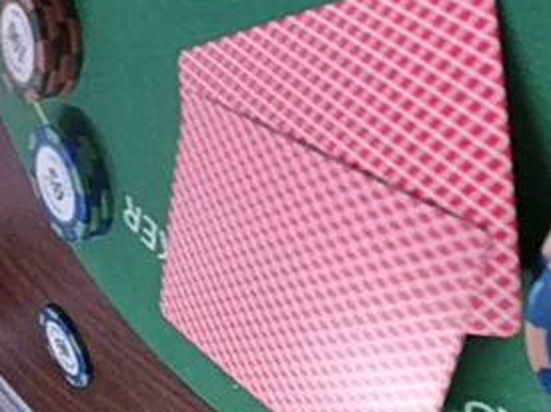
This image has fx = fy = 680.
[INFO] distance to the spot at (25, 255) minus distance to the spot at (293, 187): 16.2 cm
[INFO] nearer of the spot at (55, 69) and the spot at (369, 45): The spot at (369, 45)
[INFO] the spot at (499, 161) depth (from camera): 10.6 cm
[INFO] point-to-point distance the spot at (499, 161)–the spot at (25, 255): 25.1 cm
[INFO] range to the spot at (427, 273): 11.9 cm
